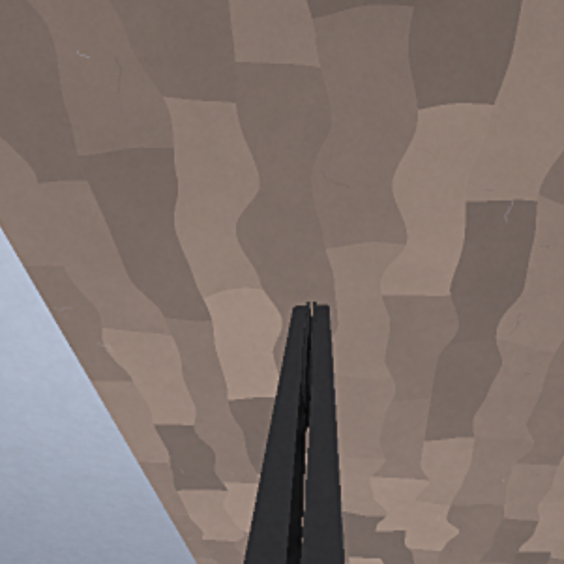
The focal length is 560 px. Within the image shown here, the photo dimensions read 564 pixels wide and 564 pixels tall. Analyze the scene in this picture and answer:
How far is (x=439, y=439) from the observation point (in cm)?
40.7

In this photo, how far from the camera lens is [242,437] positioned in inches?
17.33

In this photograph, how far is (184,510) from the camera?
561mm

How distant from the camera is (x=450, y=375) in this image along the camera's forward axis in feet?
1.134

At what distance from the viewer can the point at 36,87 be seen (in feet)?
0.768

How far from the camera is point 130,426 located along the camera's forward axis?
1.469ft

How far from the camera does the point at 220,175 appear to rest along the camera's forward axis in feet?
0.832

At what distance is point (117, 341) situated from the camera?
366 millimetres
